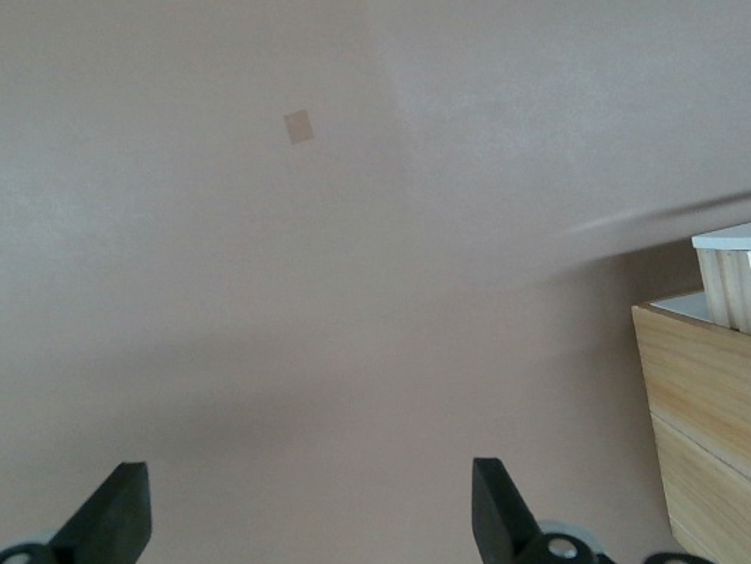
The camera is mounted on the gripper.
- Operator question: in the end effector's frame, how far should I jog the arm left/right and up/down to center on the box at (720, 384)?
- 30.5cm right; 5.6cm down.
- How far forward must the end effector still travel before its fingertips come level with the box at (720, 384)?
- About 26.1cm.
